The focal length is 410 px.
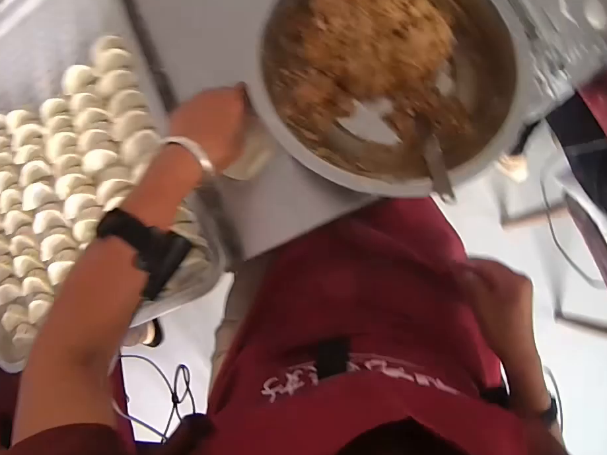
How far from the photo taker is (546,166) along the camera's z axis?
649mm

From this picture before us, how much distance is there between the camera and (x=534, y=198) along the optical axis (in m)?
0.947

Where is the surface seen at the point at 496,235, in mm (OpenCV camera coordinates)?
(536, 30, 1040)

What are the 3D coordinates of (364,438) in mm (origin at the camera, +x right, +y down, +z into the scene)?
(36, 114, 198)

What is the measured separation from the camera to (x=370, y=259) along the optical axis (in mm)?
511

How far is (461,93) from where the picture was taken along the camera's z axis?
0.421m

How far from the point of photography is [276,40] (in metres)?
0.396

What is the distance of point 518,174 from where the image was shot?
962mm

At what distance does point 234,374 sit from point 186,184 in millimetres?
255

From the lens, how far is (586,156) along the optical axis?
53.3 centimetres

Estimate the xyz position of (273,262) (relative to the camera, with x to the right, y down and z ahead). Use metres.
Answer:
(-0.039, 0.046, 0.540)

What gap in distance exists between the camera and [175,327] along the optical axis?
1.143 metres

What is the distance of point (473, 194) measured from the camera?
3.485 ft
